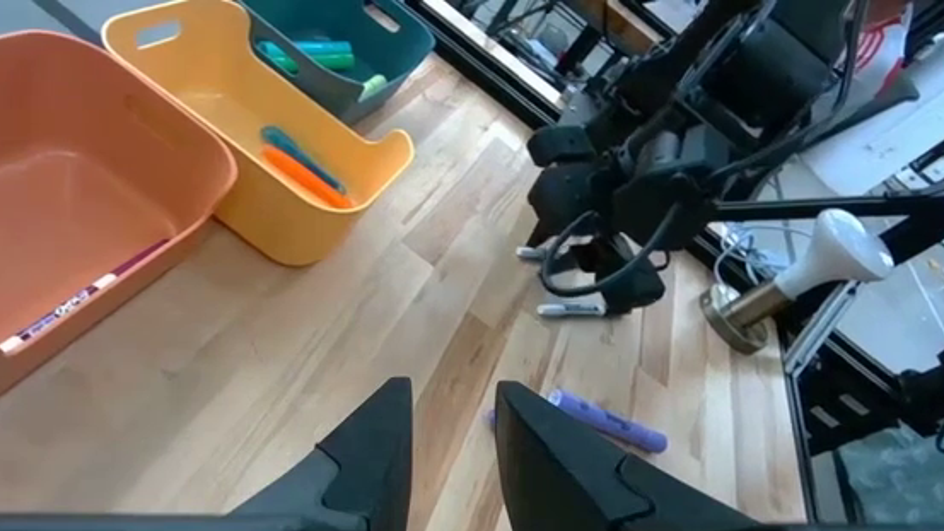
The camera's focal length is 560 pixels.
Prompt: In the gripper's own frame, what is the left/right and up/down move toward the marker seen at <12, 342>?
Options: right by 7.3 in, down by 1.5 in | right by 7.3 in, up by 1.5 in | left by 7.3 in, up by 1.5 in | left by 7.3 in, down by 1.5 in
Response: left by 7.3 in, down by 1.5 in

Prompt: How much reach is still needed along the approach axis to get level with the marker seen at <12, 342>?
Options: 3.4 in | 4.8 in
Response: 4.8 in

